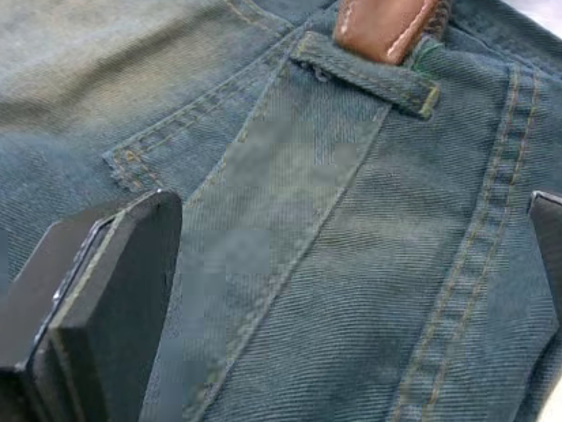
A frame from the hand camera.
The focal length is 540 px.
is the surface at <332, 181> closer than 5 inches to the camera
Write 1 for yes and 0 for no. 0
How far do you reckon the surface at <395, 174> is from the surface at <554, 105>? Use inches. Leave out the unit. 2.7
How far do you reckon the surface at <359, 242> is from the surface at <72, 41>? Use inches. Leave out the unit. 5.5
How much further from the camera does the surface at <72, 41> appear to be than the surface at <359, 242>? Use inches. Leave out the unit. 1.5
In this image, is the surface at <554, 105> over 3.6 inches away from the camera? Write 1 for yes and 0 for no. 1
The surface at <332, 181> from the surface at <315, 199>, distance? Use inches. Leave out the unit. 0.4
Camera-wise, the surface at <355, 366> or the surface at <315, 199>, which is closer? surface at <355, 366>
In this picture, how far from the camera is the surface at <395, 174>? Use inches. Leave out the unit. 7.5
